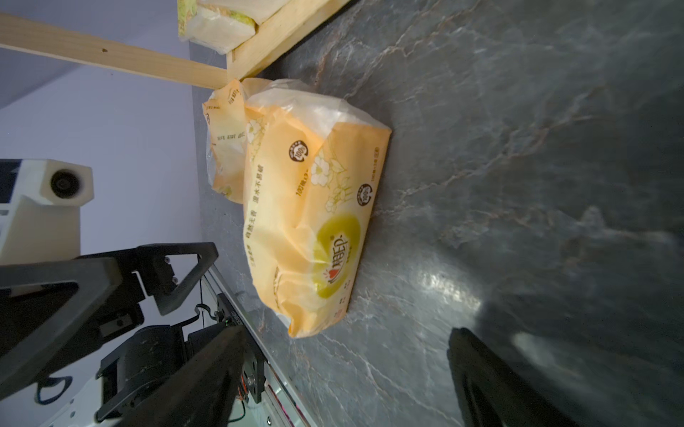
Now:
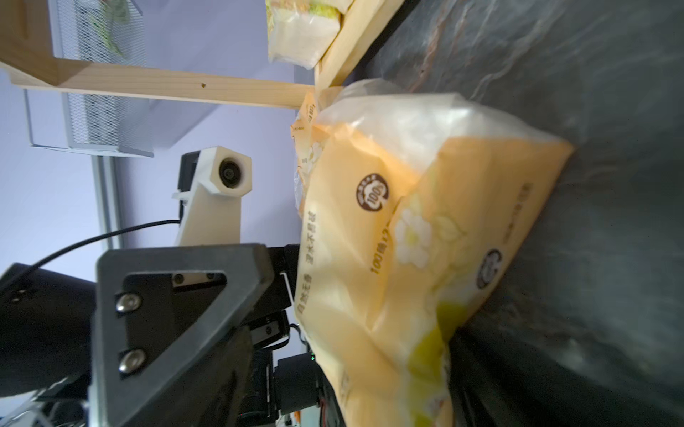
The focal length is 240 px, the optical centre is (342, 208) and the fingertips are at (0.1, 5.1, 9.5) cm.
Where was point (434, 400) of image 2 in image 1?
[326, 271]
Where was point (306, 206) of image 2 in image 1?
[255, 162]
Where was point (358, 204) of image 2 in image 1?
[289, 158]
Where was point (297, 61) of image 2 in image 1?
[211, 46]
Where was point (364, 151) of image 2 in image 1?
[294, 126]
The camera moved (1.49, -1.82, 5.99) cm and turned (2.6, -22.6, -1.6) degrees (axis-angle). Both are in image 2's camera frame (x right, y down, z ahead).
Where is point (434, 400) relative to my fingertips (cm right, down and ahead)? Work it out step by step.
Same point in image 1: (326, 271)
Lens distortion: small
With the camera's turn undone = (326, 271) rotated by (-2.6, 22.6, 1.6) degrees = (422, 287)
Disparity in y = 287 - 400 = -113 px
Pixels from centre = 287 - 208 = 79 px
Depth = (focal length * move down - pixels from centre * move ahead) / disparity = (240 * (-1.82) - 79 * 5.99) / (-113) = (-436.8 - 473.21) / (-113) = -910.01 / (-113) = 8.1 cm
Right of the camera ≈ 3.1 cm
Down from the camera ≈ 6.0 cm
From the fingertips = (right, down, depth) - fingertips = (3.1, 6.0, 8.1) - (0.1, 5.1, 9.5) = (3.0, 0.9, -1.4) cm
Would the fingertips close on that exact spot? maybe
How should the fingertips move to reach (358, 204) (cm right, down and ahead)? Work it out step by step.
Same point in image 1: (289, 158)
Lens distortion: small, but non-square pixels can throw off triangulation
Depth by eye ≈ 7.5 cm
Right of the camera = (x - centre x) * depth / focal length = (358 - 342) * 7.5 / 240 = 0.5 cm
Down from the camera = (y - centre y) * depth / focal length = (204 - 208) * 7.5 / 240 = -0.1 cm
From the fingertips = (right, down, depth) - fingertips = (0.5, -0.1, 7.5) - (0.1, 5.1, 9.5) = (0.4, -5.2, -2.0) cm
Would the fingertips close on that exact spot? no
